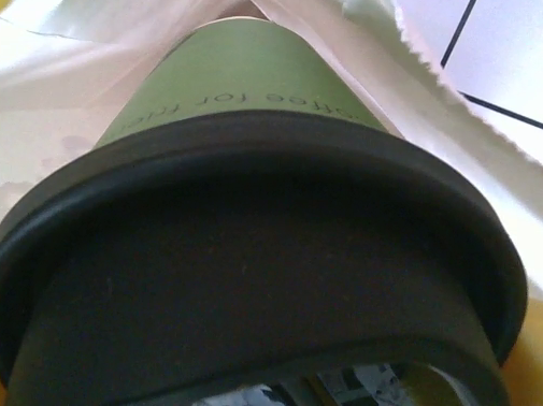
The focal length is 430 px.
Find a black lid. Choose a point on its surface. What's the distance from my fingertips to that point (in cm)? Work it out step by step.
Where the fingertips would meet: at (251, 309), depth ≈ 9.3 cm
Black lid: at (116, 285), depth ≈ 6.0 cm
Forward = object depth − fingertip depth = 6.0 − 9.3 = -3.3 cm
Right of the fingertips ≈ -2.0 cm
Down from the fingertips ≈ -1.6 cm
Straight-line distance = √(forward² + right² + down²) = √((-3.3)² + (-2.0)² + (-1.6)²) = 4.2 cm
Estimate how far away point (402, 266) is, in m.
0.063
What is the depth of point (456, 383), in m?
0.062
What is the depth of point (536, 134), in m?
0.302
